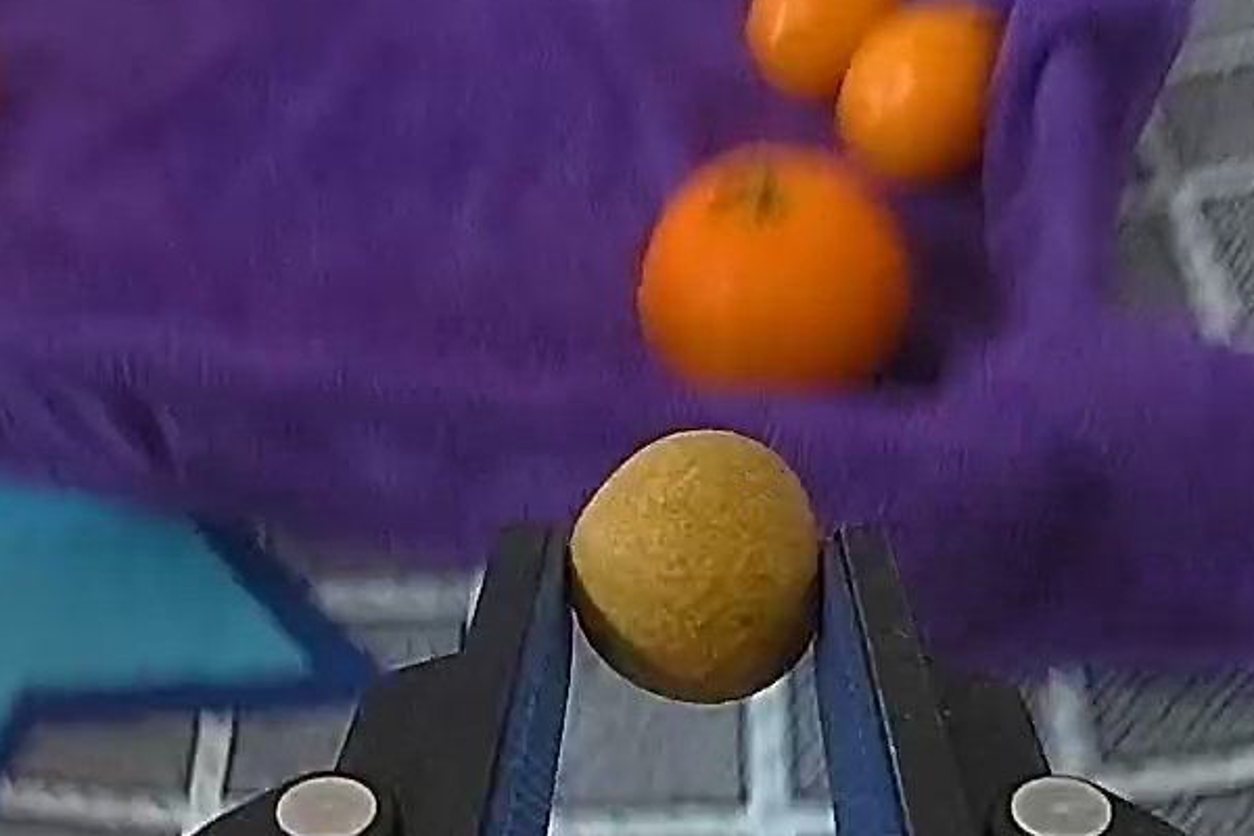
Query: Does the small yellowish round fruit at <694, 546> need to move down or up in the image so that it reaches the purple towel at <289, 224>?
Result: up
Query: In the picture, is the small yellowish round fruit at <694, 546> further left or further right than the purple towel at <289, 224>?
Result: right
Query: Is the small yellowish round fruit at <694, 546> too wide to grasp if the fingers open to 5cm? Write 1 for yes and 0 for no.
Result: 0
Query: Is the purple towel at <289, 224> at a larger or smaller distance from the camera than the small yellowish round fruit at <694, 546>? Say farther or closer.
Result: farther
